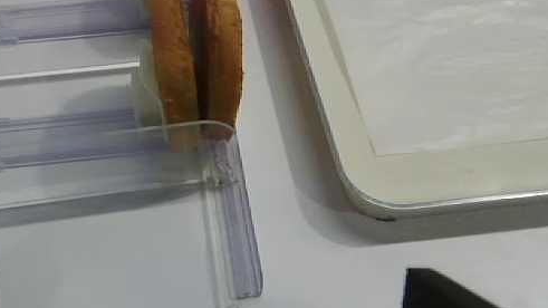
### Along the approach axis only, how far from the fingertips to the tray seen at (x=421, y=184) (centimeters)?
20.0 cm

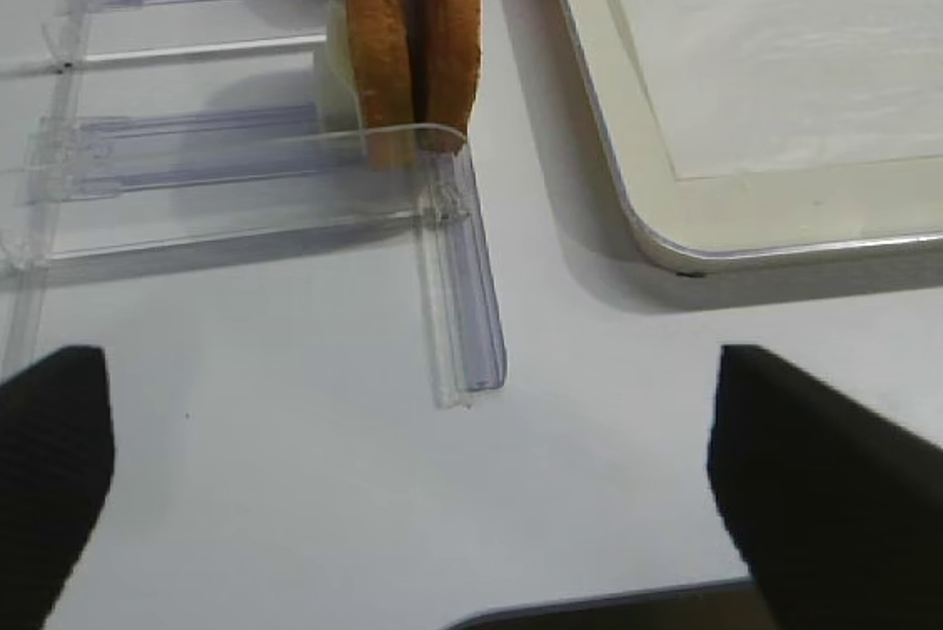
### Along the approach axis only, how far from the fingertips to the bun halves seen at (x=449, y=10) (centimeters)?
17.1 cm

